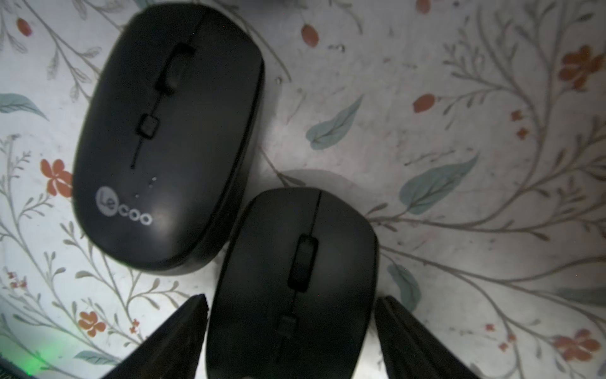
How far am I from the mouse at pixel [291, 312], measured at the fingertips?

About 2.4 centimeters.

